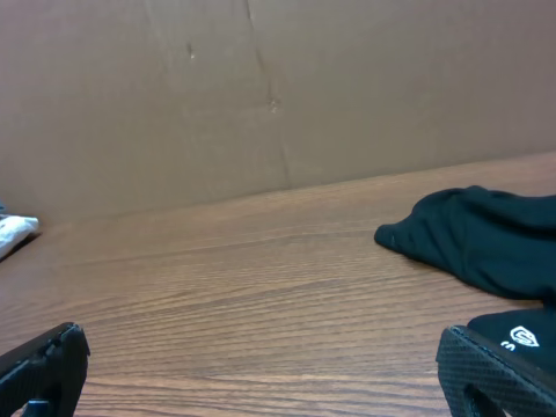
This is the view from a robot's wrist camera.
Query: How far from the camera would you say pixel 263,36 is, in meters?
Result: Depth: 0.543 meters.
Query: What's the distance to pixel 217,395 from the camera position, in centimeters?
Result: Its depth is about 30.7 centimeters.
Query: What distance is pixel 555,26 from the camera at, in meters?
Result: I'd estimate 0.502 meters.
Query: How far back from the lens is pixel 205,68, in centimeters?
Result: Maybe 57.3 centimeters.
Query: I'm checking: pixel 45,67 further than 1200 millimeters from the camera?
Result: no
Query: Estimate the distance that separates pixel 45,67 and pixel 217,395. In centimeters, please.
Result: roughly 58.4 centimeters
